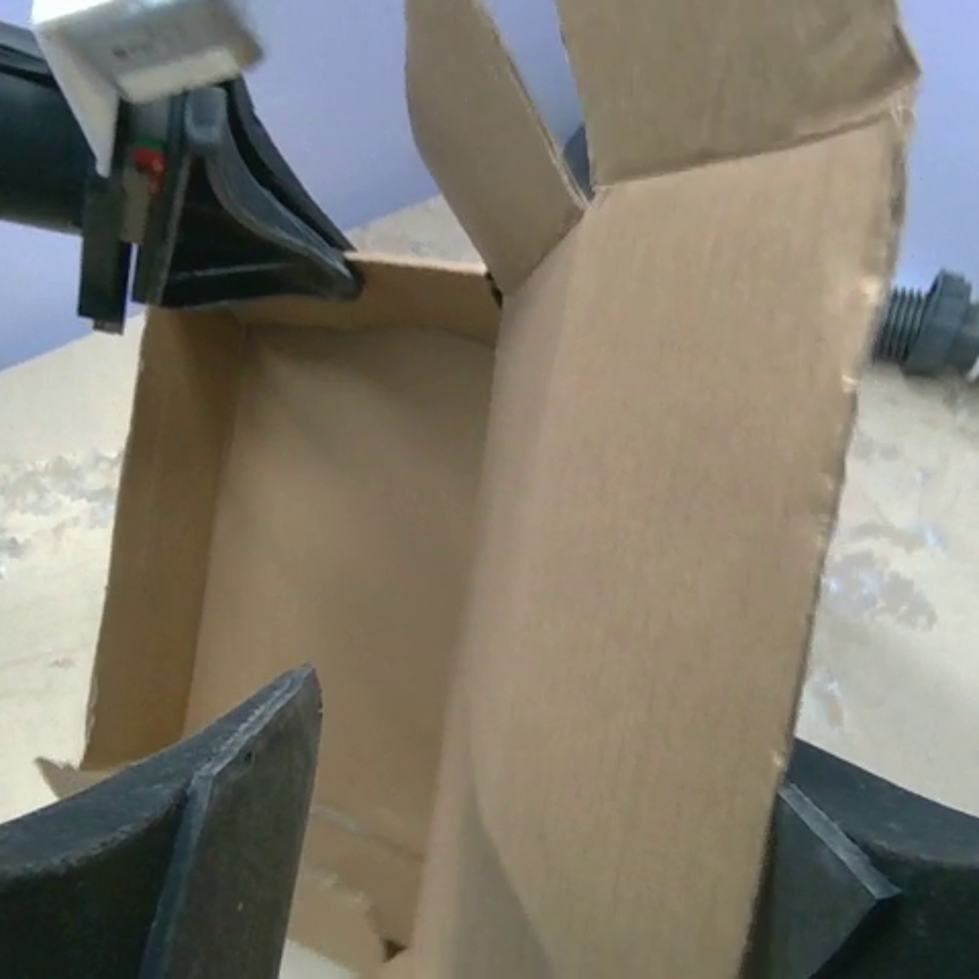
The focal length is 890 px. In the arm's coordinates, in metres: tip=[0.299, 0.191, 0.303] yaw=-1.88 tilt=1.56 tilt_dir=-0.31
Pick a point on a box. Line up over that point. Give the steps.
Box: at (396, 519)
Spot straight below the gripper: below the picture
Gap right in the picture ~ -0.067 m
Gap up in the picture ~ 0.192 m
Picture right, in the arm's axes = (cos(yaw), sin(yaw)) = (cos(-1.88), sin(-1.88)) = (-0.304, -0.953)
Picture up, in the arm's axes = (-sin(yaw), cos(yaw)) = (0.953, -0.304)
Move = gap right * picture right + gap up * picture up = -0.067 * (-0.304, -0.953) + 0.192 * (0.953, -0.304) = (0.203, 0.005) m
New position = tip + move = (0.299, 0.191) + (0.203, 0.005) = (0.502, 0.196) m
Length of the move = sqrt(0.203**2 + 0.005**2) = 0.203 m
Lined up before moving (within 0.02 m)? 0.203 >= 0.02, so no
